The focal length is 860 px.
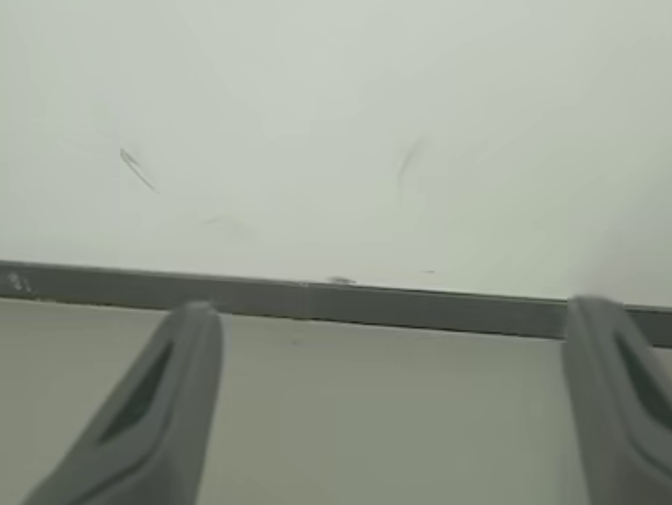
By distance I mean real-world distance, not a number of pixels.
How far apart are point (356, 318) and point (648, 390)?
77.5 cm

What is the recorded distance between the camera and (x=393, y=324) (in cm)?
86.4

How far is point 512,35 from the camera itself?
0.69 m

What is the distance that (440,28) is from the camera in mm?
698

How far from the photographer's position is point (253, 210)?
82.1 cm

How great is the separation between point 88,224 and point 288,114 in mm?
249

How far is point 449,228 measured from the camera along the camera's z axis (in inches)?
31.22

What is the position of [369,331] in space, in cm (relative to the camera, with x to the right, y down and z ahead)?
(3.8, 8.3, 90.1)

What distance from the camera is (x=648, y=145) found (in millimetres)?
716

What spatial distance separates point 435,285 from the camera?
0.83 metres

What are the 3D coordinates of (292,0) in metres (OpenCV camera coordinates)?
(-0.033, -0.199, 0.708)

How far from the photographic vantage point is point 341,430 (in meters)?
0.78

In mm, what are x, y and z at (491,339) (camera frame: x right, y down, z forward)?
(165, 91, 879)

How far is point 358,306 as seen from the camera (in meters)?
0.86

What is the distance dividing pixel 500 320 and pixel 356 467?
0.21m
